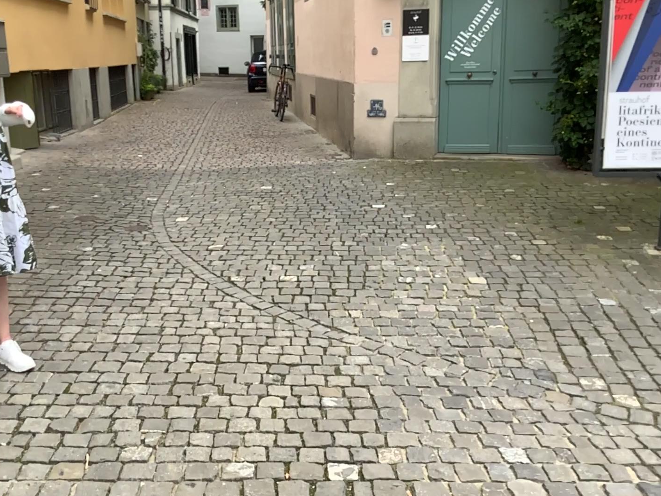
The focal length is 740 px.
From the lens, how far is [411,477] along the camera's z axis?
102 inches

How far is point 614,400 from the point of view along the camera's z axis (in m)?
3.21

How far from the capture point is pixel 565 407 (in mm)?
3131

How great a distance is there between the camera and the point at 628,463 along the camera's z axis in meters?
2.75

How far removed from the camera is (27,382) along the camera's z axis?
3.13 meters

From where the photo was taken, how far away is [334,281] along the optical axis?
15.3 feet

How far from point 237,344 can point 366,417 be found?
934mm

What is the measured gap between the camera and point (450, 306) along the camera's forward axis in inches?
168

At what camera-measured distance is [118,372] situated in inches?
129

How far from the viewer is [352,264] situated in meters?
5.01

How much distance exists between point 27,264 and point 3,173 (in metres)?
0.41

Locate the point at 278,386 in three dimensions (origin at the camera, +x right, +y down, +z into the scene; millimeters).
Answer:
(-224, 599, 3222)

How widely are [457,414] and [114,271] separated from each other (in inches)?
102

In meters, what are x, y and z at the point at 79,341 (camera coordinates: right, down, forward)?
(-1.23, 0.46, 3.61)

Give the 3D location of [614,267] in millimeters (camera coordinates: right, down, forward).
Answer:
(1859, 127, 4946)
